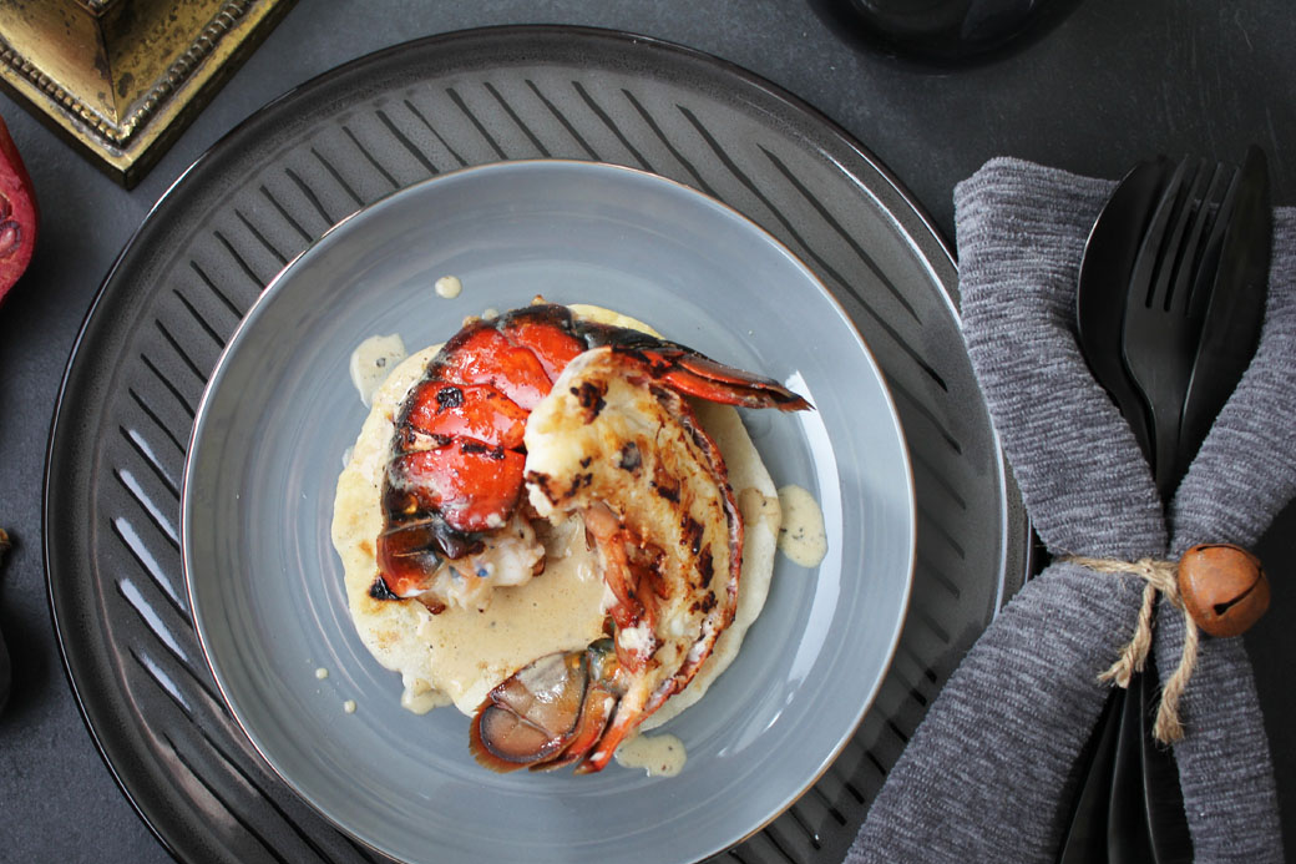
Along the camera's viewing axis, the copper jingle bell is 35.3 centimeters out.
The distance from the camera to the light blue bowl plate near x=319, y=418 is 40.5 centimeters.
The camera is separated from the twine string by 36.6 centimeters.
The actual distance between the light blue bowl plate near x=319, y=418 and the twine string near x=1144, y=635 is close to 25.4 centimeters.
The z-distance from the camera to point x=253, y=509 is 39.9 centimeters.
